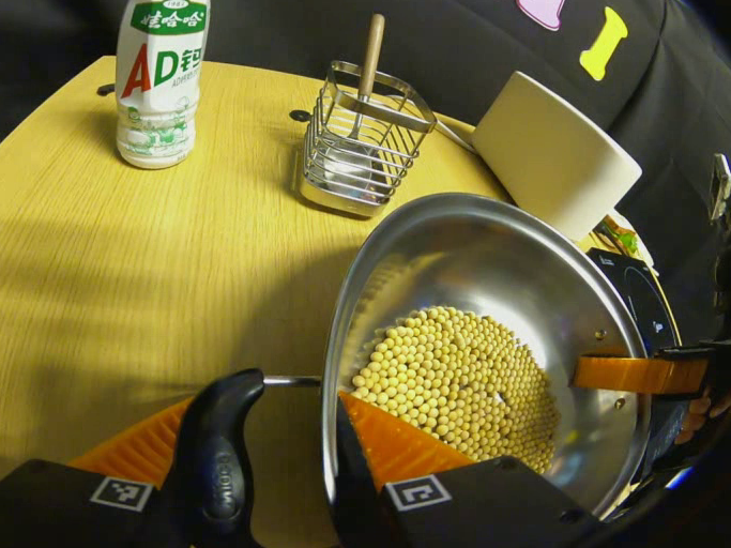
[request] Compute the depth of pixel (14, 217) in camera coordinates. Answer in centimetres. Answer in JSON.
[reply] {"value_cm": 13.1}
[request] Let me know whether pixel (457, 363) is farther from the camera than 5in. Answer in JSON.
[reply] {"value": true}
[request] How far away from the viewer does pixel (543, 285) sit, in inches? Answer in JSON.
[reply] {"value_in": 10.4}
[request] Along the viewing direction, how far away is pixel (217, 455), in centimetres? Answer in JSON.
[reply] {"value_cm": 8.6}
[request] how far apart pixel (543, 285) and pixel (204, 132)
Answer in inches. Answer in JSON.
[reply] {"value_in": 13.0}
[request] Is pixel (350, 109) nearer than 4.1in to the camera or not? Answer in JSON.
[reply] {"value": false}
